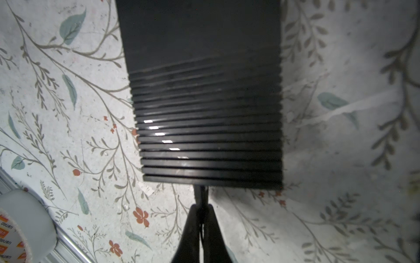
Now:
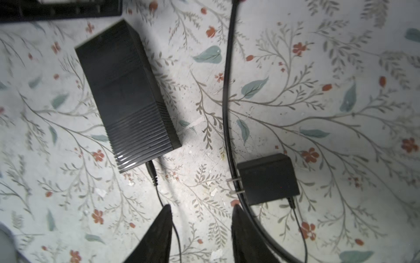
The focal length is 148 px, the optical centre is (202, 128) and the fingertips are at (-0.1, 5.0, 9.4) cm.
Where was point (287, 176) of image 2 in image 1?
out of view
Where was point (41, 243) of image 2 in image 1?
[76, 222]
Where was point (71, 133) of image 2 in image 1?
[96, 91]
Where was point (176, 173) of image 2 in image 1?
[283, 193]
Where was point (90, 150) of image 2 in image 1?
[127, 123]
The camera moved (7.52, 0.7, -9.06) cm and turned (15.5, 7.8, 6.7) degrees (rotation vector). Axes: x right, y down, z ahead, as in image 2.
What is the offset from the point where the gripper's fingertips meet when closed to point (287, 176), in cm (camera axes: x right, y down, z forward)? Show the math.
Same point in image 1: out of view, so can't triangulate
Estimated depth ≈ 13.5 cm
Right of the camera ≈ 7.8 cm
Down from the camera ≈ 4.1 cm
From the fingertips = (right, down, depth) - fingertips = (7.8, 4.1, 13.5) - (-0.1, 5.0, 9.4) = (7.9, -0.9, 4.1) cm
Would closing now pinch that exact spot? no
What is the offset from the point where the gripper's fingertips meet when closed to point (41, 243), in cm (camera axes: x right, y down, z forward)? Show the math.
Same point in image 1: (76, 222)
Lens distortion: small
Without the rotation = (76, 222) rotated by (-15.5, -7.8, -6.7) degrees = (8, 343)
Disparity in y = 343 - 243 = 100 px
Pixels from centre = 343 - 128 = 215 px
Depth = (focal length * move down - pixels from centre * move ahead) / disparity = (148 * 0.7 - 215 * (-9.06)) / 100 = (103.6 - (-1947.9)) / 100 = 2051.5 / 100 = 20.5 cm
Right of the camera ≈ -22.5 cm
Down from the camera ≈ 15.1 cm
From the fingertips = (right, down, depth) - fingertips = (-22.5, 15.1, 20.5) - (-0.1, 5.0, 9.4) = (-22.4, 10.1, 11.1) cm
Would closing now pinch that exact spot? no
